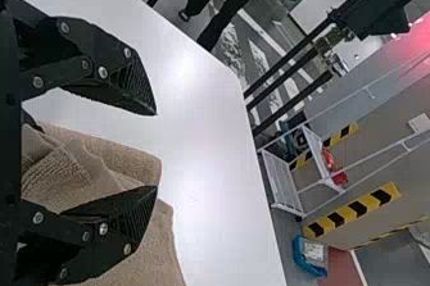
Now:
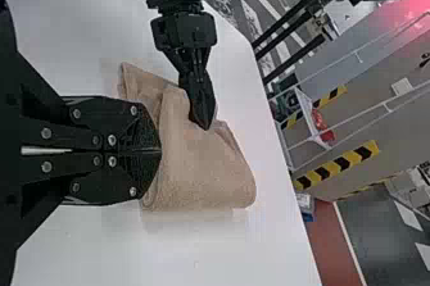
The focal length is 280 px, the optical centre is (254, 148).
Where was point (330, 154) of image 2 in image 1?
[344, 198]
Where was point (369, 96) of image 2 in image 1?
[384, 134]
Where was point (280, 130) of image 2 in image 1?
[288, 171]
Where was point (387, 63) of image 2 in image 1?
[401, 98]
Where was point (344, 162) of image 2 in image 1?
[360, 207]
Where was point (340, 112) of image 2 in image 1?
[353, 151]
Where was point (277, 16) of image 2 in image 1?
[285, 54]
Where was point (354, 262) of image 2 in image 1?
out of view
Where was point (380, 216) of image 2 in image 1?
[404, 263]
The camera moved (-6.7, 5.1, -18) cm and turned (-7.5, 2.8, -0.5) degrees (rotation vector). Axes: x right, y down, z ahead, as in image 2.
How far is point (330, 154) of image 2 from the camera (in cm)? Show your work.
Same point in image 1: (344, 198)
Lens distortion: small
Without the rotation = (344, 198) rotated by (7.5, -2.8, 0.5) degrees = (328, 161)
Parallax in y = 161 - 154 = 7 px, too small to triangulate
Estimated depth ≈ 237.5 cm
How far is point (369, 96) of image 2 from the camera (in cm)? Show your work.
Same point in image 1: (384, 134)
Lens distortion: small
Without the rotation = (384, 134) rotated by (7.5, -2.8, 0.5) degrees = (370, 99)
Parallax in y = 99 - 96 = 3 px, too small to triangulate
Estimated depth ≈ 232.7 cm
